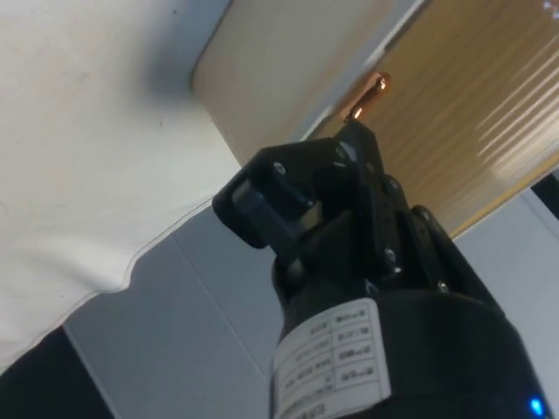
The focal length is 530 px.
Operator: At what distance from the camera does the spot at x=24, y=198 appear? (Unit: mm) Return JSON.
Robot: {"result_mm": 508}
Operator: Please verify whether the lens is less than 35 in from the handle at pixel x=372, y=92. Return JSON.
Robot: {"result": true}
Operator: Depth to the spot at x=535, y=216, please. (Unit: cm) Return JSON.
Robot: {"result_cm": 133.3}
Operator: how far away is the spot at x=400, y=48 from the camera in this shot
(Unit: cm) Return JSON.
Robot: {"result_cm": 35.6}
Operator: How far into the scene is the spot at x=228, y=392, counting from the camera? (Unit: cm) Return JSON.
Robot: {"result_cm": 144.8}
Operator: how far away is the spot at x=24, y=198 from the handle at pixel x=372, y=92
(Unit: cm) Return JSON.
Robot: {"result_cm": 34.2}
